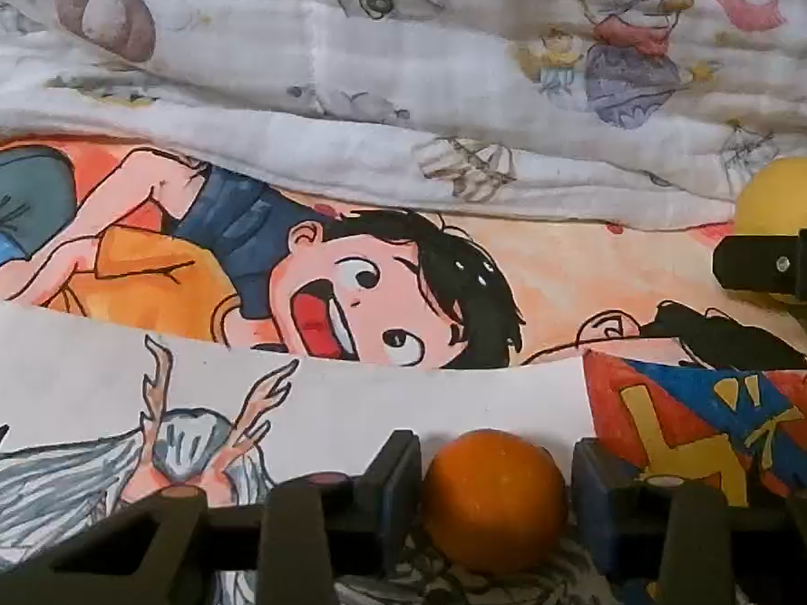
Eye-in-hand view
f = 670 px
How wide is the small orange near (491,490), for grasping purposes? Report lengths in centimetres. Tell me briefly.
About 3.2 cm across.
